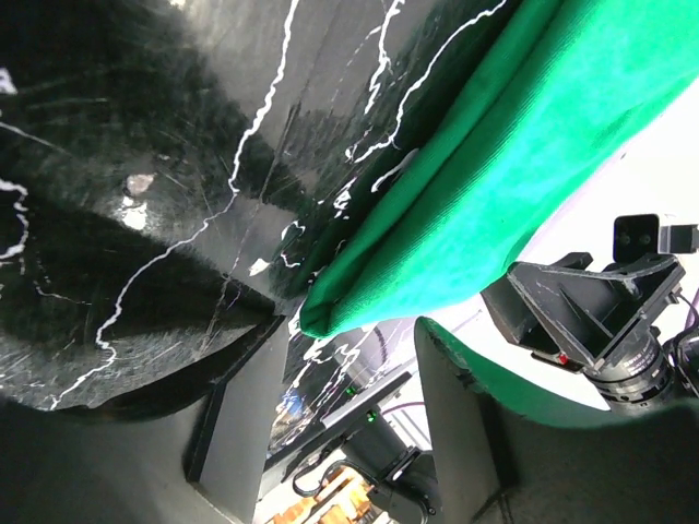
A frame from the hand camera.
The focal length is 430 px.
Q1. Ranking the spot at pixel (31, 284) and the spot at pixel (613, 217) by distance from the camera, which comes out farther?
A1. the spot at pixel (613, 217)

Q2. What's the as-the-crow-flies distance from the spot at pixel (647, 338) to the spot at pixel (472, 491) in inches?
A2. 11.6 inches

Q3. What's the depth to the spot at pixel (472, 491) in inches?
A3. 3.0 inches

Q4. How far do you reckon the spot at pixel (31, 284) is from the spot at pixel (622, 236) in inches?
A4. 16.1 inches

Q5. What's the z-distance of the spot at pixel (647, 338) from the camera in inches?
A5. 11.9 inches

Q6. Could you tell me how far apart the spot at pixel (625, 249) and the spot at pixel (377, 181) really are in inches?
A6. 12.8 inches

